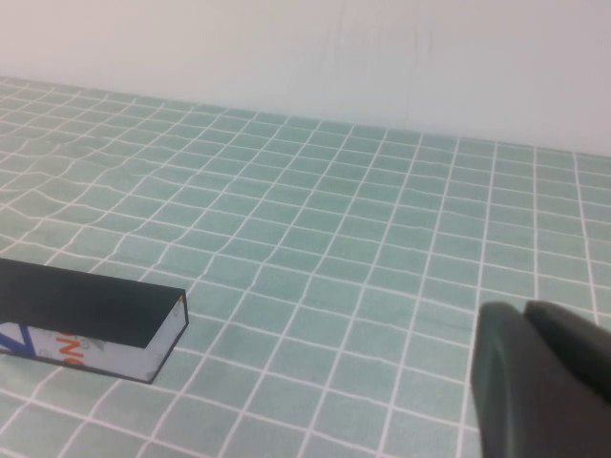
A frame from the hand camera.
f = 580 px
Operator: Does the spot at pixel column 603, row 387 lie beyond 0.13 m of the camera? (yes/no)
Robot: No.
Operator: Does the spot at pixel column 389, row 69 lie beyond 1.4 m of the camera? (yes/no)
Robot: No.
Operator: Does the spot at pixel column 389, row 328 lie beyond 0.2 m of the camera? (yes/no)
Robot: Yes.
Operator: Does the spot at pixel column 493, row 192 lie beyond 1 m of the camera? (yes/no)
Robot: No.
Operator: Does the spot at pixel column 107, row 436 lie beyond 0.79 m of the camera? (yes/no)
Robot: No.
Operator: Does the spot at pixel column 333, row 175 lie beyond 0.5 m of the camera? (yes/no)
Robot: Yes.
